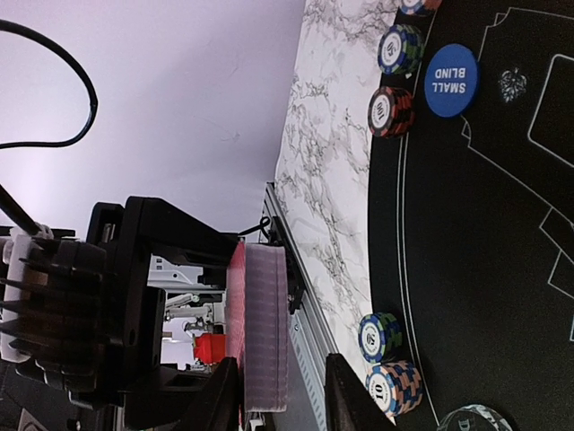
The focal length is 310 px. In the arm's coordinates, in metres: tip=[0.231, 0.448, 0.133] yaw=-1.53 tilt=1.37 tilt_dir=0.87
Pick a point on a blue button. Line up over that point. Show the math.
Blue button: at (451, 81)
Going straight down, the gripper lands at: (502, 326)
Gap right in the image: about 0.001 m
Gap up in the image: about 0.143 m
Image right, in the arm's axes = (cos(yaw), sin(yaw)) = (cos(-1.53), sin(-1.53)) = (0.041, -0.999)
Image up, in the arm's axes = (-sin(yaw), cos(yaw)) = (0.999, 0.041)
Move = gap right * image right + gap up * image up = 0.001 * (0.041, -0.999) + 0.143 * (0.999, 0.041) = (0.143, 0.005) m
Target = tip + move = (0.231, 0.448) + (0.143, 0.005) = (0.374, 0.453) m
Length of the move = sqrt(0.143^2 + 0.005^2) = 0.143 m
Lined up already (within 0.02 m)? 0.143 >= 0.02, so no
